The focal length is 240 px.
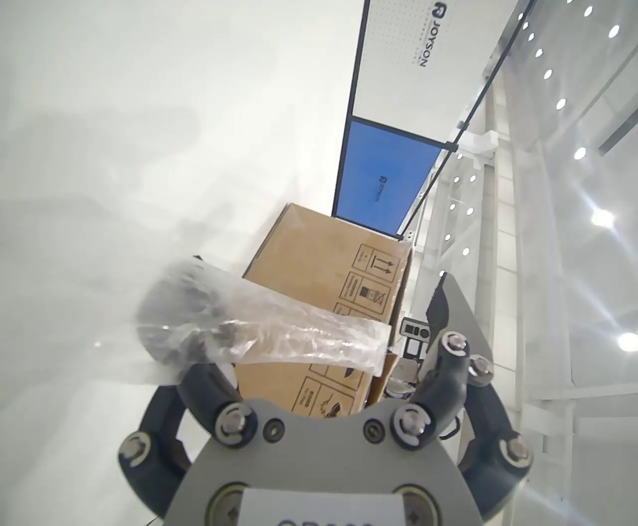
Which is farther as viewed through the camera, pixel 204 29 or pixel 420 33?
pixel 420 33

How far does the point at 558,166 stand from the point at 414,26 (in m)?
5.51

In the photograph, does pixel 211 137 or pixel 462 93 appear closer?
pixel 211 137

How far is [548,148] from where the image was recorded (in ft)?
16.31

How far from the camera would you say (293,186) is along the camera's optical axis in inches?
11.96

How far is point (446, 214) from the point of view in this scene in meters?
7.04

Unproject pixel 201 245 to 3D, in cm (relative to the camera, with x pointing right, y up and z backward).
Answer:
(-9.3, 1.4, -17.6)

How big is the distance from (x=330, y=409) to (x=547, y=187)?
725.1 cm

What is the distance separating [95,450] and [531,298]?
23.179 ft

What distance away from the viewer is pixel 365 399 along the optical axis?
21.9 centimetres

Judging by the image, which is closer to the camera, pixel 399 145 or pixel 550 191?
pixel 399 145

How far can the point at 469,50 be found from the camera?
1.56 m

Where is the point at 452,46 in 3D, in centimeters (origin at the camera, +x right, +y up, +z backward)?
(90.0, 154.7, -157.8)

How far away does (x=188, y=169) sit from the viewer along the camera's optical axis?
0.455ft

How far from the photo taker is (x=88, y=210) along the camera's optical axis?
96 millimetres

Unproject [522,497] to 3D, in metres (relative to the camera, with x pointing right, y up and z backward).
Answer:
(3.761, -4.493, -3.952)

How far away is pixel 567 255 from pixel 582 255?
30.2 cm

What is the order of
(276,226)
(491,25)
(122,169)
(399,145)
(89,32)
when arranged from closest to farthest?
(89,32), (122,169), (276,226), (491,25), (399,145)

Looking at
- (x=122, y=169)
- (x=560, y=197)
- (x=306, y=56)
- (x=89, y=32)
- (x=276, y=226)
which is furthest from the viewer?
(x=560, y=197)

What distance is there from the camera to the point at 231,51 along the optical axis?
13.2 centimetres

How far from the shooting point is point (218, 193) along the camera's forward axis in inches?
6.81

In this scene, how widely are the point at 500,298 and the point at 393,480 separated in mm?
6863

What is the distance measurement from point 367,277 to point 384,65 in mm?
2303
